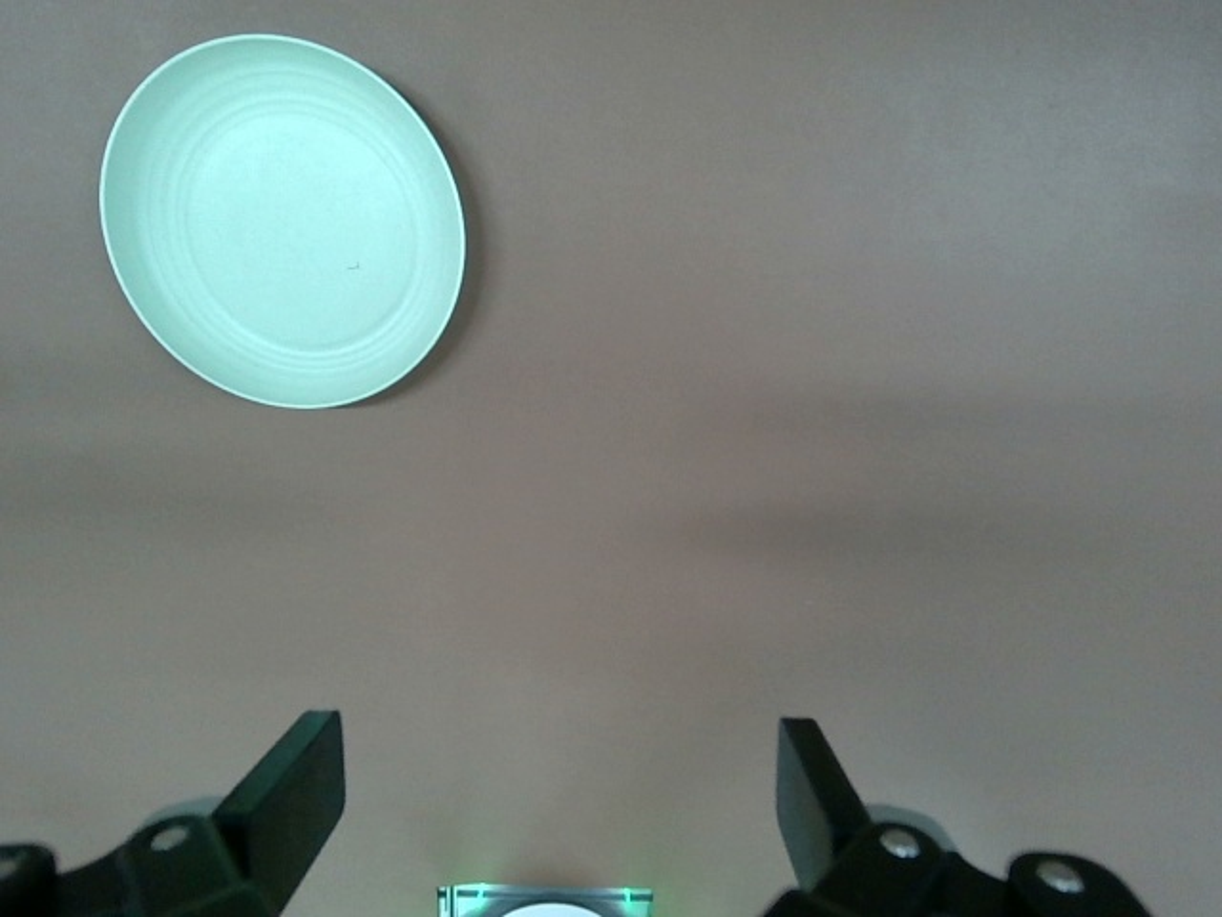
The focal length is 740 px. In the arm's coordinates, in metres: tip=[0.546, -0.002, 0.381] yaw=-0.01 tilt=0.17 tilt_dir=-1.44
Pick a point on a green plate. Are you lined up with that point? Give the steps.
Green plate: pixel (283, 218)
Spot straight below the gripper: (581, 397)
Gap right in the picture ≈ -0.193 m
Gap up in the picture ≈ 0.123 m
Picture right, in the arm's axes = (cos(yaw), sin(yaw)) = (cos(-0.01), sin(-0.01)) = (1.000, -0.010)
Picture up, in the arm's axes = (-sin(yaw), cos(yaw)) = (0.010, 1.000)
Move = gap right × picture right + gap up × picture up = -0.193 × (1.000, -0.010) + 0.123 × (0.010, 1.000) = (-0.192, 0.125) m
Target = tip + move = (0.546, -0.002) + (-0.192, 0.125) = (0.354, 0.123) m
Distance to move = √((-0.192)² + 0.125²) = 0.229 m
Lined up (within 0.02 m)? 0.229 ≥ 0.02, so no
